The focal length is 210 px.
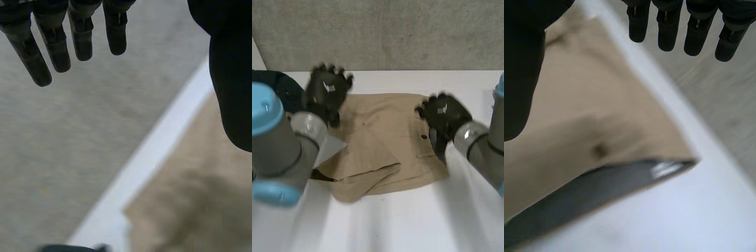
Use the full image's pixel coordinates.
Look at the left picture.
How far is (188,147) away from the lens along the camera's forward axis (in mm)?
440

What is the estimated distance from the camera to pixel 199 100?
562 millimetres

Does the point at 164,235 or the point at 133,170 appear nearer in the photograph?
the point at 164,235

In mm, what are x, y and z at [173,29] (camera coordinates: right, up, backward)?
(168, 343, -732)

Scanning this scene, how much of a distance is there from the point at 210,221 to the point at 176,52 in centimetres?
60.4

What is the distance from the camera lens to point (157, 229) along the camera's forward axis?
34.7 cm

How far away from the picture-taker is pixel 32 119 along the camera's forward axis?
58.7 centimetres

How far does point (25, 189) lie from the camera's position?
1.900ft

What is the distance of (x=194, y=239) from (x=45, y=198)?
45.8 cm

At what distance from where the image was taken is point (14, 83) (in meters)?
0.574

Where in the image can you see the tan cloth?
(215, 199)

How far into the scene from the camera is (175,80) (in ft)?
2.403

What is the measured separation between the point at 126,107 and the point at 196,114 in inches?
9.43

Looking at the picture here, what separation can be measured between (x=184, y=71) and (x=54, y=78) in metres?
0.450

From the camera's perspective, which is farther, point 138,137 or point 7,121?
point 138,137

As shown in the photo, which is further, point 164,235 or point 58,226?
point 58,226

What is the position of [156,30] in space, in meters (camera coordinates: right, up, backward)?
(0.106, 0.330, -0.712)

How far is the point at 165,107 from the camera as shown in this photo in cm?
72.0
